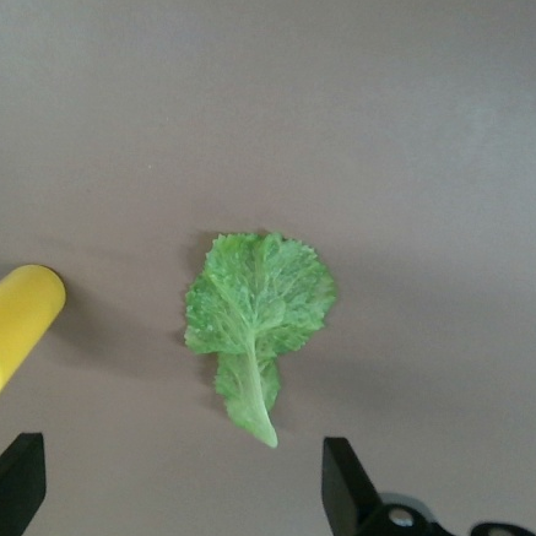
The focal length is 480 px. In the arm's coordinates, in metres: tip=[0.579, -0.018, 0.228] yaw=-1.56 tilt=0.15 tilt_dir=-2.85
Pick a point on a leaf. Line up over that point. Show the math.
Leaf: at (263, 293)
Where the gripper would land: (190, 276)
Error right in the image: about 0.056 m
Error up in the image: about -0.010 m
Image right, in the arm's axes = (cos(yaw), sin(yaw)) = (cos(-1.56), sin(-1.56)) = (0.011, -1.000)
Image up, in the arm's axes = (-sin(yaw), cos(yaw)) = (1.000, 0.011)
Move = error right * image right + error up * image up = 0.056 * (0.011, -1.000) + (-0.010) * (1.000, 0.011) = (-0.009, -0.056) m
Goal = tip + move = (0.579, -0.018) + (-0.009, -0.056) = (0.570, -0.074) m
Distance to move = sqrt((-0.009)^2 + (-0.056)^2) = 0.057 m
Lined up before the move (within 0.02 m)? 0.057 >= 0.02, so no
